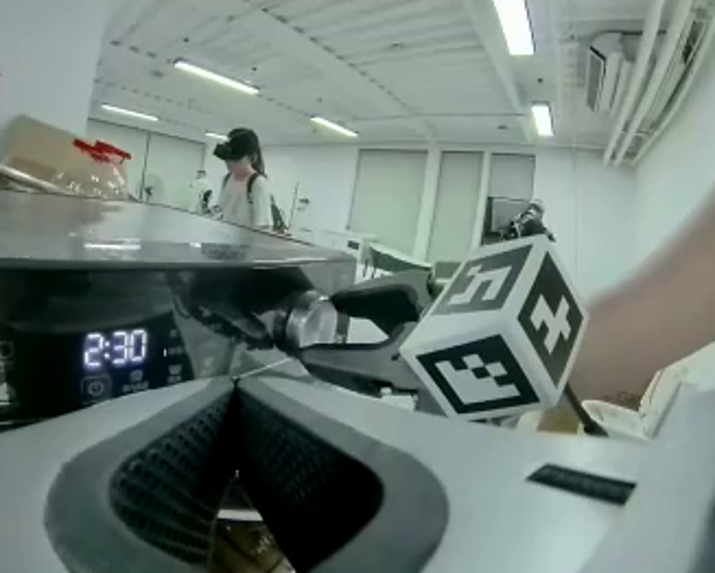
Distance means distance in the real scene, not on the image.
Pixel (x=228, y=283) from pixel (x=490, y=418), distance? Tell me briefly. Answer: About 7.5 inches, straight-line.
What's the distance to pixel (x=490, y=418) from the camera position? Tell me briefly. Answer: 8.0 inches or so.
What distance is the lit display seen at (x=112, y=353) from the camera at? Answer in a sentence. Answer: The camera is 6.4 inches from the lit display seen at (x=112, y=353).
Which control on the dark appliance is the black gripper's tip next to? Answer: The round metal knob
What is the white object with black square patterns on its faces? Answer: It is a cube covered in fiducial markers.
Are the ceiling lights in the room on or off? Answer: The ceiling lights are on.
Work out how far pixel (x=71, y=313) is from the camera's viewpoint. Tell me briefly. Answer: Close to 5.4 inches.
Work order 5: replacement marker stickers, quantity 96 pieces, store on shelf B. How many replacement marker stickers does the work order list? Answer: 96 pieces
